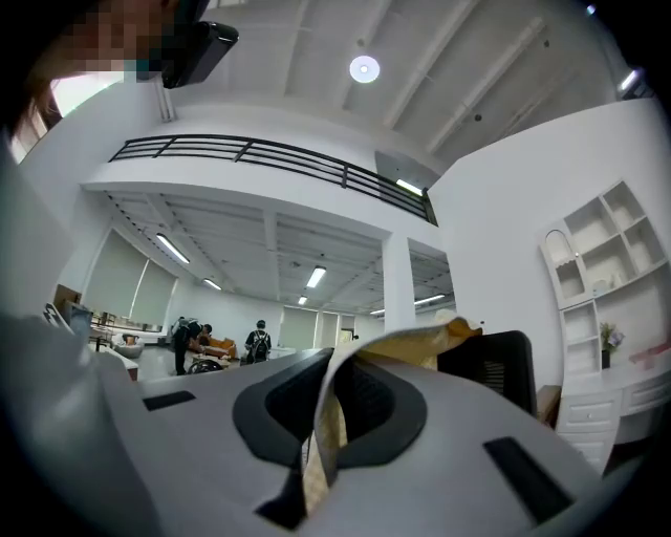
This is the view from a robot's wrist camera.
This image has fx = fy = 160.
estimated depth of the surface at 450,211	2.00 m.
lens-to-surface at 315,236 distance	2.39 m.
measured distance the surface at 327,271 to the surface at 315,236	1.27 m.
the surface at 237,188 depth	1.32 m.
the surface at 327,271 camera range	3.53 m.
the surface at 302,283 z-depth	4.42 m.
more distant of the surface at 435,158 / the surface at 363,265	The surface at 435,158.
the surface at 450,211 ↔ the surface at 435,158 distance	3.33 m.
